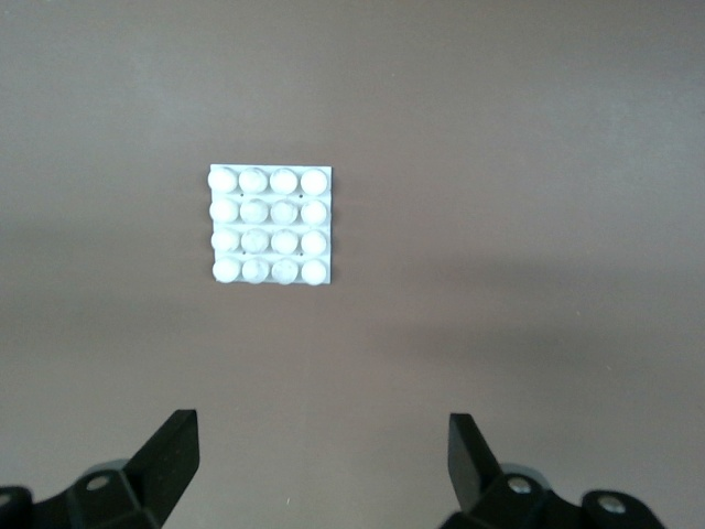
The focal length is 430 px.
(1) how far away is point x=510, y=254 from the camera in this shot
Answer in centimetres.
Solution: Depth: 46.9 cm.
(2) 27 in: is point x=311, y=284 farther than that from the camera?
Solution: No
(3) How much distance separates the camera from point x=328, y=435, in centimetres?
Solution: Approximately 52.3 cm.
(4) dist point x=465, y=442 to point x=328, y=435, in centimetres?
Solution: ~43.0 cm
